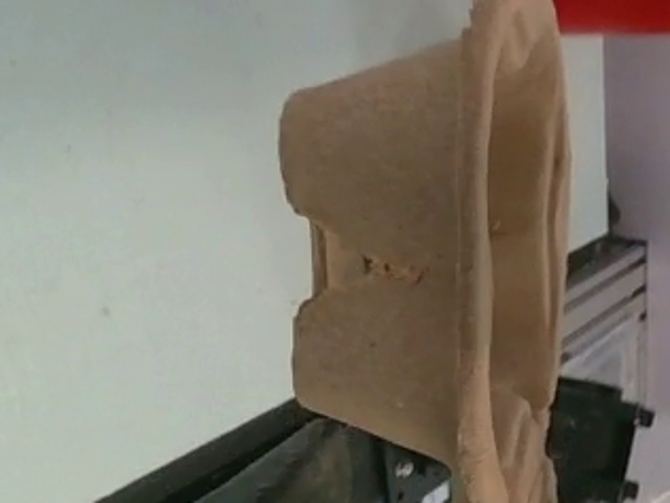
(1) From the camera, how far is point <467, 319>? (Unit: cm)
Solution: About 14.1 centimeters
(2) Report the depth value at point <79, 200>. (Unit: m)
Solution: About 0.440 meters
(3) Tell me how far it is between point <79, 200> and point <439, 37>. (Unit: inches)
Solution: About 10.9 inches
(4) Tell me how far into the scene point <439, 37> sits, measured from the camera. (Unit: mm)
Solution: About 613 millimeters
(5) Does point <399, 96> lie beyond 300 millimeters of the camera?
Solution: Nope
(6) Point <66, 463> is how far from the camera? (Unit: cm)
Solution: About 44.7 centimeters
